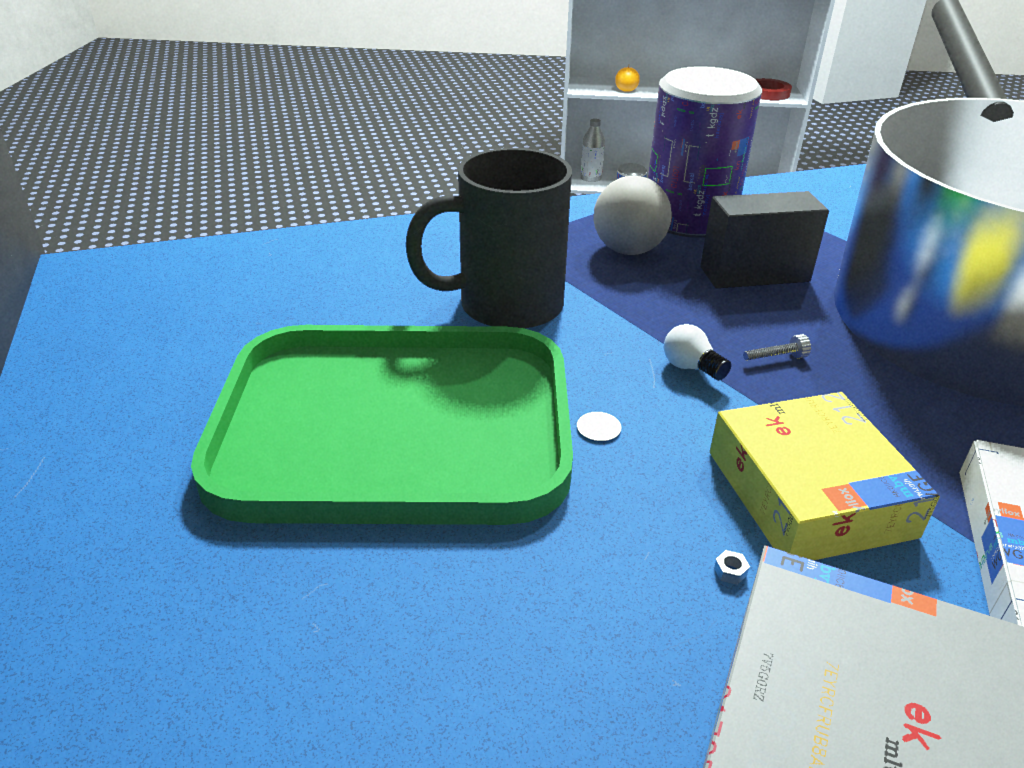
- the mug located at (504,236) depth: 50 cm
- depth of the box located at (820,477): 39 cm
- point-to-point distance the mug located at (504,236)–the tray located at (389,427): 14 cm
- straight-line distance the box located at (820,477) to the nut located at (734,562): 6 cm
